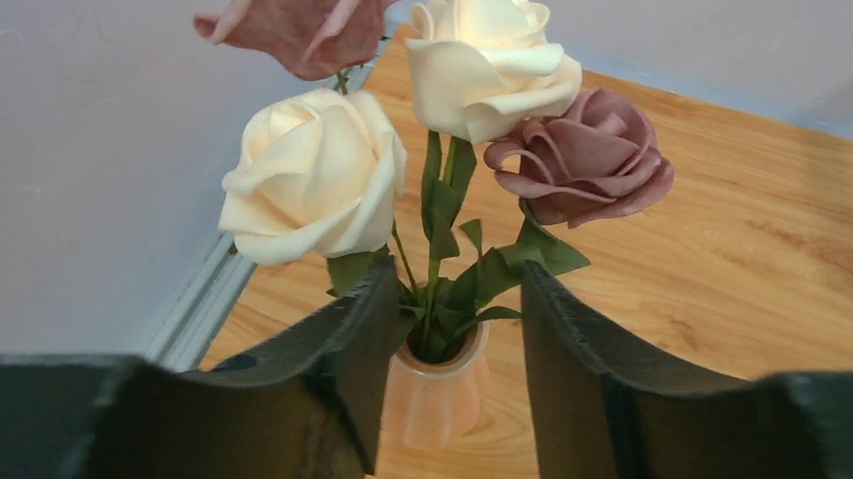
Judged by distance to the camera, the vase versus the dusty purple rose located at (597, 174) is farther.
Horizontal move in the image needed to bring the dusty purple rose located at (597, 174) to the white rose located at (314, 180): left.
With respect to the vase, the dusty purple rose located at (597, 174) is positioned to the right in the frame.
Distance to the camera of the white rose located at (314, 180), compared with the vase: closer.
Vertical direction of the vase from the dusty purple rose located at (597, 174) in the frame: down
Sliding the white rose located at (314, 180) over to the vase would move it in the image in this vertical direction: down.
